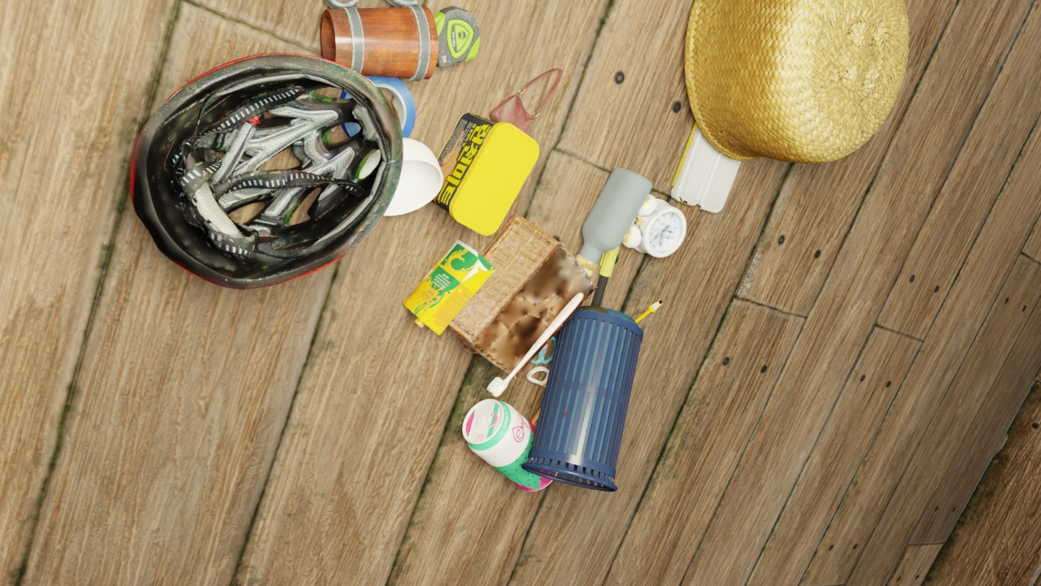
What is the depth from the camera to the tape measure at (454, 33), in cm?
88.7
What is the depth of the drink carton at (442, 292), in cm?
99.8
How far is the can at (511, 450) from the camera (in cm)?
115.0
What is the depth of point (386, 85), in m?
0.87
